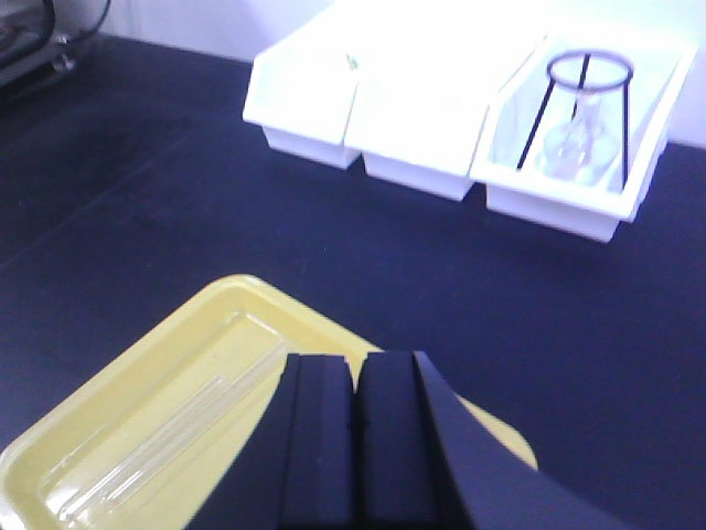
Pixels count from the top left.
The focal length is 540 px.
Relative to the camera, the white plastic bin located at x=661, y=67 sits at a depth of 61cm.
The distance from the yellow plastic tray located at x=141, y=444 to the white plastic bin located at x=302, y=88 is 49cm.
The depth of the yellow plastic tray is 45cm.
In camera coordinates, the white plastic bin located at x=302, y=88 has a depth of 74cm.
